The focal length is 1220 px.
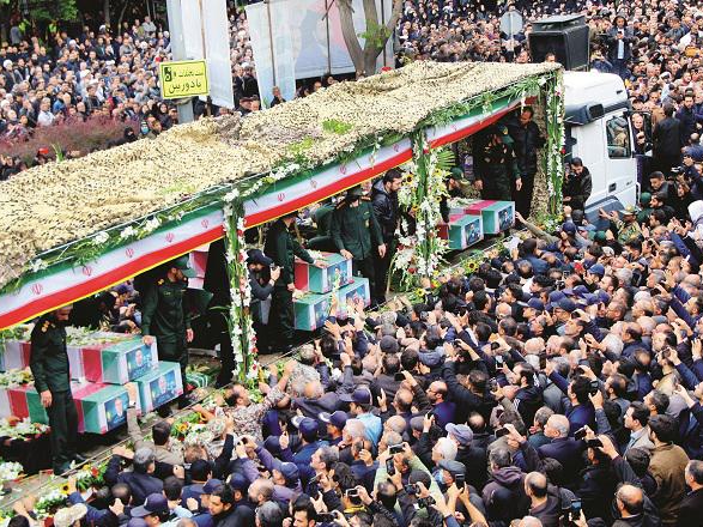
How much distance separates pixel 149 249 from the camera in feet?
40.2

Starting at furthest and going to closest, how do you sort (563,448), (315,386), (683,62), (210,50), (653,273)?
1. (683,62)
2. (210,50)
3. (653,273)
4. (315,386)
5. (563,448)

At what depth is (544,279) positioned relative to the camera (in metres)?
14.9

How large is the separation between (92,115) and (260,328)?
14.1 meters

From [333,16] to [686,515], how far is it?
21.9 m

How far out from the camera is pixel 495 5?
1584 inches

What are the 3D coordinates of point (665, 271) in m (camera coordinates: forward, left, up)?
(15.01, -3.83, -0.10)

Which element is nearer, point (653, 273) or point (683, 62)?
point (653, 273)

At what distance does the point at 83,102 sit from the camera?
1100 inches

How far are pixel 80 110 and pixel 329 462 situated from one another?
1883 cm

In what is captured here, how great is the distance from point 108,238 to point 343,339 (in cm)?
311

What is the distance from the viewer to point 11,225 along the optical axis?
11.5m

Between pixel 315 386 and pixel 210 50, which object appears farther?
pixel 210 50

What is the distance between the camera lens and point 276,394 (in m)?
12.3

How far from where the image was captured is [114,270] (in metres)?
11.9

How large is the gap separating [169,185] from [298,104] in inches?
153

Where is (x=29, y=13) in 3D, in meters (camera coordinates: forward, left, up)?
(36.24, 9.58, 7.42)

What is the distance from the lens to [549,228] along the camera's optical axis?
62.4ft

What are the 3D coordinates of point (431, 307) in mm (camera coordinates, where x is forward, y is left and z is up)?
(15070, -987, -538)

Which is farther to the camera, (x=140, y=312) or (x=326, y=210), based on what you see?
(x=326, y=210)

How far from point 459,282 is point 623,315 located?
8.45 feet

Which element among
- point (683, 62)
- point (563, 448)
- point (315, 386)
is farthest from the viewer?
point (683, 62)

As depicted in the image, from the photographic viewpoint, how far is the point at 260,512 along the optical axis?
9522 millimetres
